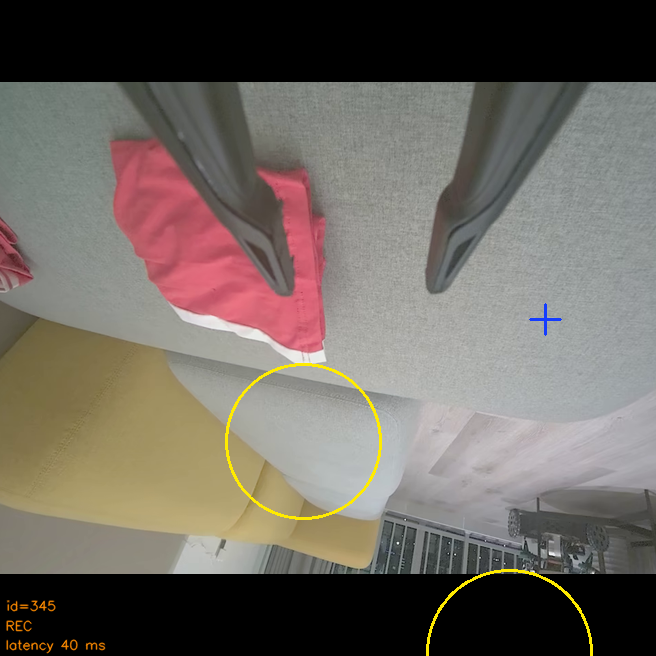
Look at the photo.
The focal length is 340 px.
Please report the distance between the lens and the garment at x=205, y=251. about 0.233 m
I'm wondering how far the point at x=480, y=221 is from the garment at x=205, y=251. about 0.201 m
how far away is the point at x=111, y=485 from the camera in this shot about 0.786 m
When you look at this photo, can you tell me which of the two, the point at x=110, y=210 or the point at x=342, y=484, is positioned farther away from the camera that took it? the point at x=342, y=484
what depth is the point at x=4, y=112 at about 0.251 m
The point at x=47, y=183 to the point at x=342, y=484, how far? about 1.237 m
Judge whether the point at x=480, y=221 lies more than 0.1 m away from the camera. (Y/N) N
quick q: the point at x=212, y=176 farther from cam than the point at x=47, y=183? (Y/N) N
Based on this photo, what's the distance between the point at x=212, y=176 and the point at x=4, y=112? about 0.317 m
